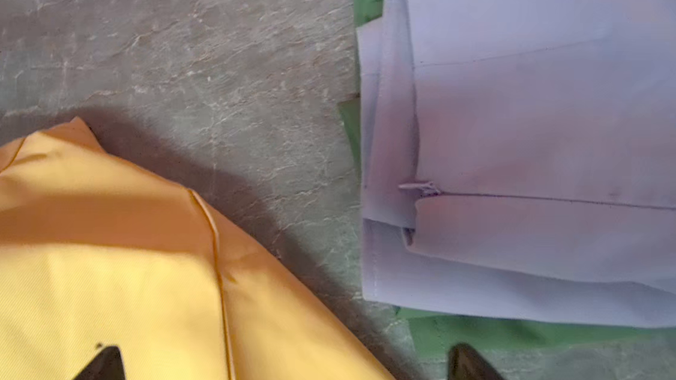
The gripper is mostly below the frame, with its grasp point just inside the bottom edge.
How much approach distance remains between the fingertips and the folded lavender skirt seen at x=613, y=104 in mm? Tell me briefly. The folded lavender skirt seen at x=613, y=104: 115 millimeters.
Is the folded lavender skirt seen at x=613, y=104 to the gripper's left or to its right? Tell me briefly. For the folded lavender skirt seen at x=613, y=104, it's right.
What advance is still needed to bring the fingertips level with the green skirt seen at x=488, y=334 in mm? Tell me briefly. It's 83 millimeters.
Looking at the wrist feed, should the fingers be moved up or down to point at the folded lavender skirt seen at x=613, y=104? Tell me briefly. Up, in the image.
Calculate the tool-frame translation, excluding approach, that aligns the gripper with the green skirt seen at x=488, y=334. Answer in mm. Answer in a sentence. The gripper should go 106 millimeters to the right and 85 millimeters down.
